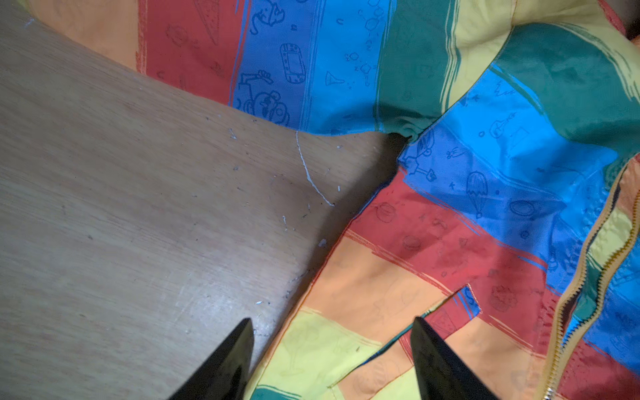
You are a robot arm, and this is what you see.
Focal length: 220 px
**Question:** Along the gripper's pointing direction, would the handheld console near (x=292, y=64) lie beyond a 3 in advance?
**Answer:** yep

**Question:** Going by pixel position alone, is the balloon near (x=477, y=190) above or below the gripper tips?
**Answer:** above

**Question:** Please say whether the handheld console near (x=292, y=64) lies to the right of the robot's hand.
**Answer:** nope

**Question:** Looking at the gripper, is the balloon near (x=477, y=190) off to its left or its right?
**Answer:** right

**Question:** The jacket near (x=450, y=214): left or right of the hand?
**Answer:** right

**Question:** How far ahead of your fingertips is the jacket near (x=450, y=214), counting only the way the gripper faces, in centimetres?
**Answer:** approximately 9.6 cm

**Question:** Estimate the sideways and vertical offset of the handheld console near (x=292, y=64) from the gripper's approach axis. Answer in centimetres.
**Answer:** 2.2 cm left, 9.7 cm up

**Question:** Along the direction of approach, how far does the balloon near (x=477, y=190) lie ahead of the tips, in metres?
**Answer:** approximately 0.108 m

